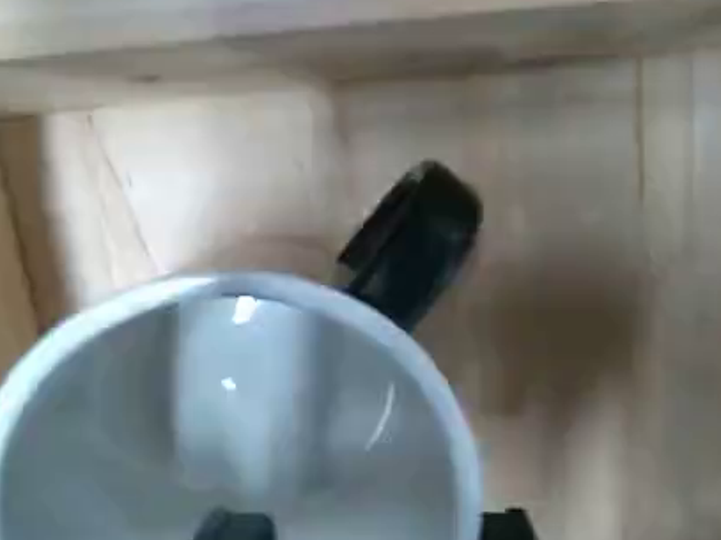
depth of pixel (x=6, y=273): 20.3 cm
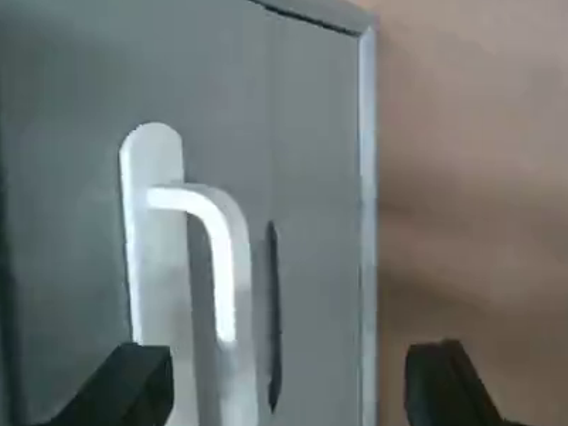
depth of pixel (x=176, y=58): 19.8 cm
